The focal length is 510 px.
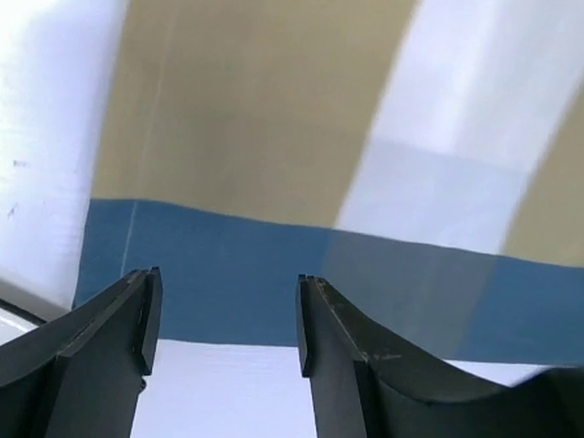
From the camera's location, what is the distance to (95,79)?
23.1 centimetres

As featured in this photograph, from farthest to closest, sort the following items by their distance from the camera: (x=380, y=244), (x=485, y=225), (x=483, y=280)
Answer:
(x=483, y=280), (x=485, y=225), (x=380, y=244)

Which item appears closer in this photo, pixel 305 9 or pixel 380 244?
pixel 305 9

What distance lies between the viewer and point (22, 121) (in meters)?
0.228

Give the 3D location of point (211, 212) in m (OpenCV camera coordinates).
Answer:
(-0.045, -0.004, 0.281)

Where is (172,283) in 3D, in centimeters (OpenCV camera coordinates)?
(-7.0, 3.8, 29.1)

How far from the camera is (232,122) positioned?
0.862 ft

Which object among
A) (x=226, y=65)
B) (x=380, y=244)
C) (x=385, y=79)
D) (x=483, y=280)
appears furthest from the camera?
(x=483, y=280)

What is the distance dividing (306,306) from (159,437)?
10.58 inches

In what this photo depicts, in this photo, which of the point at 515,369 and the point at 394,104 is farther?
the point at 515,369

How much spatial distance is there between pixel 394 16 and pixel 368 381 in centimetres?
23.7

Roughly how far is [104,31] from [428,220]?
22.5cm

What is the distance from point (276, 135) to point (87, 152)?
0.098 m

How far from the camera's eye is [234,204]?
28.4 centimetres

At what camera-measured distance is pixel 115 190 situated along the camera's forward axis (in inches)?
10.07

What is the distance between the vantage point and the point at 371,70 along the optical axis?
27.9 cm

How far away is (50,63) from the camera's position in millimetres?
221

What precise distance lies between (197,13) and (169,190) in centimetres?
8.9

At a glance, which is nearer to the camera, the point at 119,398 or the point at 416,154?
the point at 119,398

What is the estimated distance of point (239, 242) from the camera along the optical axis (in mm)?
296

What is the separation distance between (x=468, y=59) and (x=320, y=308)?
0.231 meters

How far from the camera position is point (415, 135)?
30.8 cm

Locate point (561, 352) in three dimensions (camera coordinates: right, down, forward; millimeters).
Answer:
(230, 115, 455)
